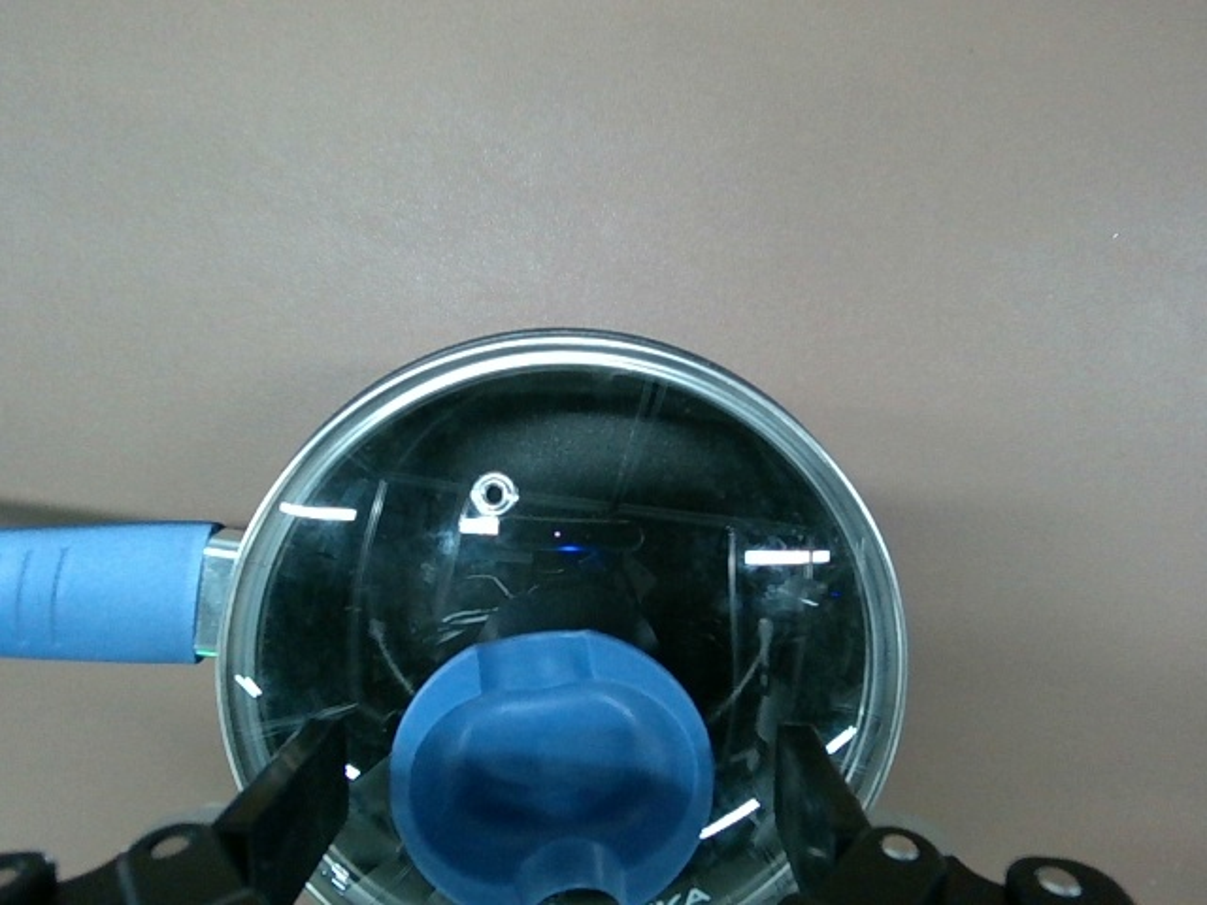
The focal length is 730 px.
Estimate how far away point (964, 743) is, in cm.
28.4
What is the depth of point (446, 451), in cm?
17.8
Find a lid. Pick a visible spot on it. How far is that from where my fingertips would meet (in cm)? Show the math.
Where the fingertips would meet: at (563, 737), depth ≈ 16.4 cm
Lid: at (521, 485), depth ≈ 18.0 cm
Forward = object depth − fingertip depth = 18.0 − 16.4 = 1.6 cm
Right of the fingertips ≈ -1.1 cm
Down from the fingertips ≈ -5.6 cm
Straight-line distance = √(forward² + right² + down²) = √(1.6² + (-1.1)² + (-5.6)²) = 5.9 cm
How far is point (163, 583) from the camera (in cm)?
19.1
